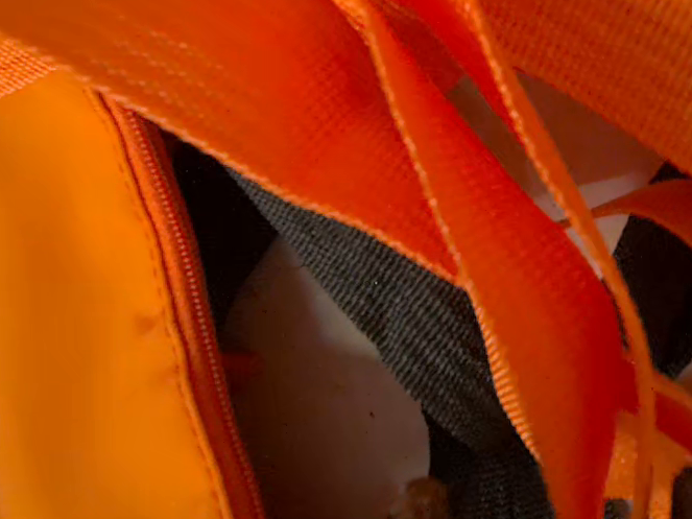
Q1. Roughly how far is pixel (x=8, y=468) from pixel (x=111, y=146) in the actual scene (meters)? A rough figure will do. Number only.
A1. 0.07

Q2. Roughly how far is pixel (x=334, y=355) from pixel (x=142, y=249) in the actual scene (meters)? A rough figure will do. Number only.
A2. 0.06

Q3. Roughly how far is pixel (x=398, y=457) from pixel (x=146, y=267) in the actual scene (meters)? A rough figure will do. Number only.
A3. 0.08

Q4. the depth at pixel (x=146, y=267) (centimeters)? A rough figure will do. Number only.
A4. 19

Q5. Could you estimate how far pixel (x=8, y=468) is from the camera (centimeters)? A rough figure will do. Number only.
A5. 20

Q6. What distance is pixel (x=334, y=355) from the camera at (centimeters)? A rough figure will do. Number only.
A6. 22

